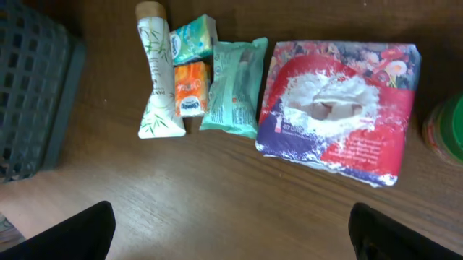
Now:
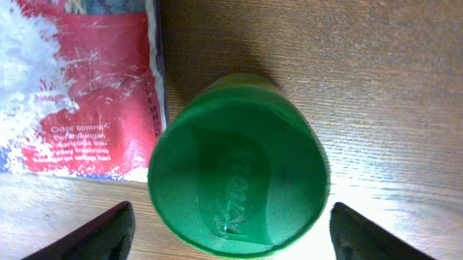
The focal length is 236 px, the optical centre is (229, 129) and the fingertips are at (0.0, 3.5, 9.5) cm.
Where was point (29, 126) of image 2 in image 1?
[343, 133]
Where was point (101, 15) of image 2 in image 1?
[403, 89]
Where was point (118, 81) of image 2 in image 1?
[400, 121]
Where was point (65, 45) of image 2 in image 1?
[381, 99]
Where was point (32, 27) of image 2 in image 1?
[370, 89]
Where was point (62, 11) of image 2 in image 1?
[384, 85]
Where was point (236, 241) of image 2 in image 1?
out of view
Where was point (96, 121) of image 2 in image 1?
[379, 139]
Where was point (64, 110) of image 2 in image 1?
[366, 129]
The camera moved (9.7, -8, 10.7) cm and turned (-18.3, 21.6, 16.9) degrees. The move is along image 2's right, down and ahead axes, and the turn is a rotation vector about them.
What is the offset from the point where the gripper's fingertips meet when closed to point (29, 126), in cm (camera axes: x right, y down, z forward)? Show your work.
Match in image 1: (343, 133)
Lens distortion: small
Corrected for the turn = (343, 133) rotated by (18.3, -21.6, -16.9) degrees = (236, 39)
Shift in x = 236 - 29 = 207 px
Pixels from centre = 236 - 229 = 7 px
Depth = (focal length * move right - pixels from centre * move ahead) / shift = (236 * 9.7 - 7 * 10.7) / 207 = (2289.2 - 74.9) / 207 = 2214.3 / 207 = 10.7 cm
Right of the camera = (x - centre x) * depth / focal length = (29 - 229) * 10.7 / 236 = -9.1 cm
Down from the camera = (y - centre y) * depth / focal length = (126 - 129) * 10.7 / 236 = -0.1 cm
From the fingertips = (right, down, depth) - fingertips = (-9.1, -0.1, 10.7) - (0.0, 3.5, 9.5) = (-9.1, -3.6, 1.2) cm
Between the fingers? no
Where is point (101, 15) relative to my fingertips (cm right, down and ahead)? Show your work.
Match in image 1: (403, 89)
Lens distortion: small
Corrected for the turn = (403, 89) rotated by (18.3, -21.6, -16.9) degrees = (277, -17)
Shift in x = 277 - 101 = 176 px
Pixels from centre = 277 - 229 = 48 px
Depth = (focal length * move right - pixels from centre * move ahead) / shift = (236 * 9.7 - 48 * 10.7) / 176 = (2289.2 - 513.6) / 176 = 1775.6 / 176 = 10.1 cm
Right of the camera = (x - centre x) * depth / focal length = (101 - 229) * 10.1 / 236 = -5.5 cm
Down from the camera = (y - centre y) * depth / focal length = (15 - 129) * 10.1 / 236 = -4.9 cm
From the fingertips = (right, down, depth) - fingertips = (-5.5, -4.9, 10.1) - (0.0, 3.5, 9.5) = (-5.5, -8.4, 0.6) cm
Between the fingers? no
